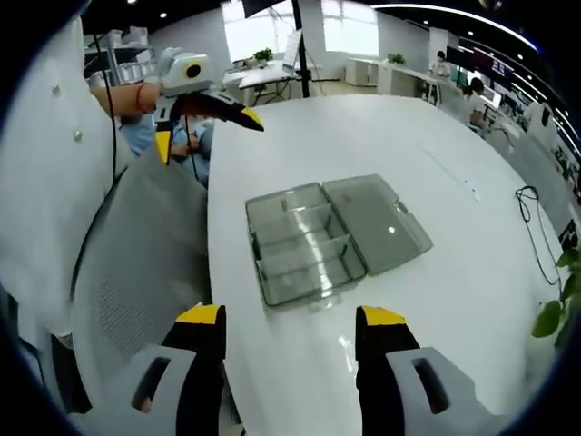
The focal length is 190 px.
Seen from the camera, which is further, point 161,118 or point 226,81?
point 226,81

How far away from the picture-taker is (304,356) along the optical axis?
0.598 feet

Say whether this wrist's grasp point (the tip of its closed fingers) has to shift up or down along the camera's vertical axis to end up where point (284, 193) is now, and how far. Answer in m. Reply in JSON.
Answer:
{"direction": "up", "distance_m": 0.106}

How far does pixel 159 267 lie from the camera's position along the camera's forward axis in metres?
0.22

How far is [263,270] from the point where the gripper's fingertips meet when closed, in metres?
0.10

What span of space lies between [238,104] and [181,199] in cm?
19.5

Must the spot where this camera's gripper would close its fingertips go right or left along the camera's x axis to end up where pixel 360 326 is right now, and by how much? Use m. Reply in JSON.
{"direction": "right", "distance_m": 0.031}

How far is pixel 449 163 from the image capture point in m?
0.38

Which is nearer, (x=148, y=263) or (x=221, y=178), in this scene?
(x=148, y=263)

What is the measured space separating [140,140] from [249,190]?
3.401 feet

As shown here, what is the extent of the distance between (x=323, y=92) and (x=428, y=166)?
3736mm

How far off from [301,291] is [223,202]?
0.22 metres

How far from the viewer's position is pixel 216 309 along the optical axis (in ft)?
0.30

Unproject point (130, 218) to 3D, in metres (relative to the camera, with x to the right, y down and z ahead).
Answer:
(-0.228, -0.006, 0.203)

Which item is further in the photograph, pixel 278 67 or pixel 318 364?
pixel 278 67

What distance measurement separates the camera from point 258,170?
40.1 centimetres

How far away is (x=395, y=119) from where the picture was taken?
551 mm

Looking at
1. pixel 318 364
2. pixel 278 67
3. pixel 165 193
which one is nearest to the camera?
pixel 318 364

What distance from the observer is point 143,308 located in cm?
16.2

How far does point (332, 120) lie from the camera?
21.43 inches

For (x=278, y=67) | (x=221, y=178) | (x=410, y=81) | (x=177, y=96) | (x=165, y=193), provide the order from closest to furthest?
(x=177, y=96) < (x=165, y=193) < (x=221, y=178) < (x=278, y=67) < (x=410, y=81)

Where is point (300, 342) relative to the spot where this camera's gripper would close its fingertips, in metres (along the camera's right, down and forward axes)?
(0.008, 0.079, 0.068)

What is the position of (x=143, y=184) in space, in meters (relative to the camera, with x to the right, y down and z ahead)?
(-0.236, -0.061, 0.239)

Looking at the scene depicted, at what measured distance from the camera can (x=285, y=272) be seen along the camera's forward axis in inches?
9.88

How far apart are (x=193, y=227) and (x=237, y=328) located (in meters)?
0.20

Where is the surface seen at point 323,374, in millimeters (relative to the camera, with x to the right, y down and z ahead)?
(37, 172, 165)

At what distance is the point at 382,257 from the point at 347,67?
5.07m
